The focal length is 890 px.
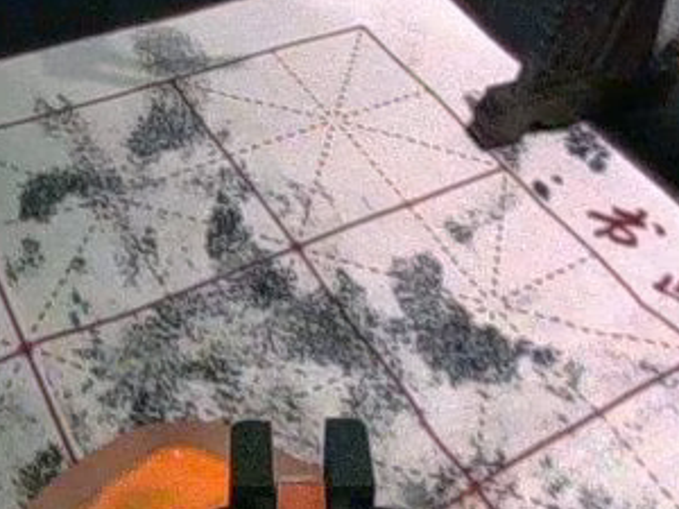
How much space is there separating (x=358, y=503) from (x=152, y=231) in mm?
180

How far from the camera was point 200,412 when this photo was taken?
26.7 cm

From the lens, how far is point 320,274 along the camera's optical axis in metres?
0.308

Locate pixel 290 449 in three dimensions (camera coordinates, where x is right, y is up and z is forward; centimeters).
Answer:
(-1.5, -5.6, 26.6)

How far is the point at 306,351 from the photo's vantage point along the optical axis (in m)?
0.288

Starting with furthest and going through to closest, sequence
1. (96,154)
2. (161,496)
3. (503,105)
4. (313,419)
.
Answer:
(503,105) → (96,154) → (313,419) → (161,496)

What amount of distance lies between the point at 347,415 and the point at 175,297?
0.221ft

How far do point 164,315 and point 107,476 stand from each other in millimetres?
65

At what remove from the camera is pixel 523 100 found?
351 millimetres

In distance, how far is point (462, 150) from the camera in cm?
36.1

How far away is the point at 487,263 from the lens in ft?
1.062

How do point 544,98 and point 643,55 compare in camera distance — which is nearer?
point 643,55

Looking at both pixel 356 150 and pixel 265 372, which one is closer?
pixel 265 372

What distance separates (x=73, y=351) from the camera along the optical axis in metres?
0.272

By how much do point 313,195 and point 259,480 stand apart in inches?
7.63

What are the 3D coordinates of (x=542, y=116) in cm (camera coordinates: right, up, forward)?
(8.1, 5.6, 36.4)

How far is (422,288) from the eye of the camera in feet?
1.023

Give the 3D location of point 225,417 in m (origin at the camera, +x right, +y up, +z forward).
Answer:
(-0.034, -0.048, 0.268)

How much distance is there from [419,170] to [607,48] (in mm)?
86

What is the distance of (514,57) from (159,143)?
0.170m

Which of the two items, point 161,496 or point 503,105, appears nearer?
point 161,496

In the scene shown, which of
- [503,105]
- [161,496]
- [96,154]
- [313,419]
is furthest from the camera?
[503,105]

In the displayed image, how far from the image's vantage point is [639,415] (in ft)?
0.958
